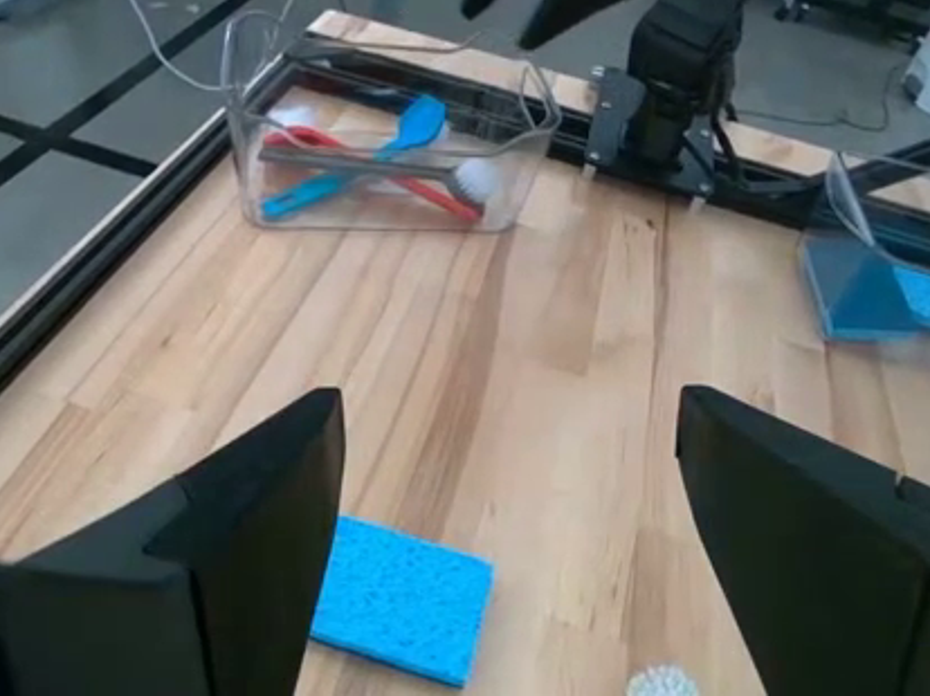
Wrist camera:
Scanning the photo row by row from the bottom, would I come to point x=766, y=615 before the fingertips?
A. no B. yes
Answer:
B
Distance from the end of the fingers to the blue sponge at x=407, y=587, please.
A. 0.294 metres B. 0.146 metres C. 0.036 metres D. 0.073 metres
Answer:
A
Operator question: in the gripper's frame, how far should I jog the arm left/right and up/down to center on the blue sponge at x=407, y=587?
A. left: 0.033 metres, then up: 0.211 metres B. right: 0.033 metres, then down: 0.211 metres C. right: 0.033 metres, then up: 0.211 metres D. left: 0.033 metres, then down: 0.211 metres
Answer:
D
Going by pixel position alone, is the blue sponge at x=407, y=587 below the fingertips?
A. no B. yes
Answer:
B
